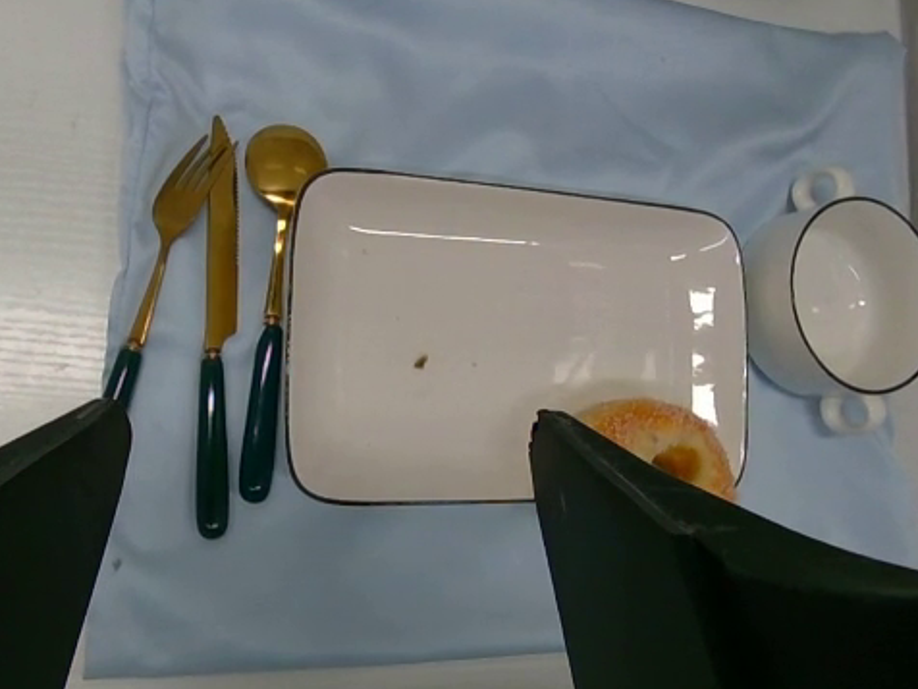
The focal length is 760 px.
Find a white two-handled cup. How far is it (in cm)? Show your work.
Pixel: (841, 276)
Edges: (775, 381), (905, 218)
Size in pixels = √((905 - 775)² + (381 - 218)²) = 208 px
True size ≈ 11.6 cm
Distance = focal length · true size / size in pixels = 760 · 11.6 / 208 = 42.4 cm
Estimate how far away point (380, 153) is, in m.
0.385
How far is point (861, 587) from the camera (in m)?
0.063
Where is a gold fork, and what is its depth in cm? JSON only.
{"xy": [186, 190], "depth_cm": 35.2}
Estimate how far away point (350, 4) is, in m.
0.383
